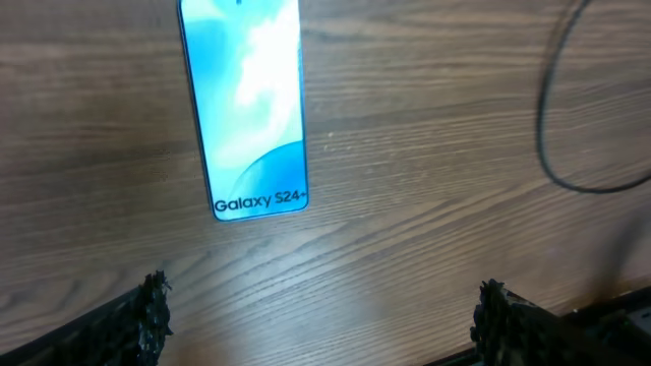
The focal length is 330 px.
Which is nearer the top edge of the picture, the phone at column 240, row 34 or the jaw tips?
the phone at column 240, row 34
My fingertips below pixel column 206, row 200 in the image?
yes
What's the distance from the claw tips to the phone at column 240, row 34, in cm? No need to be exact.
19
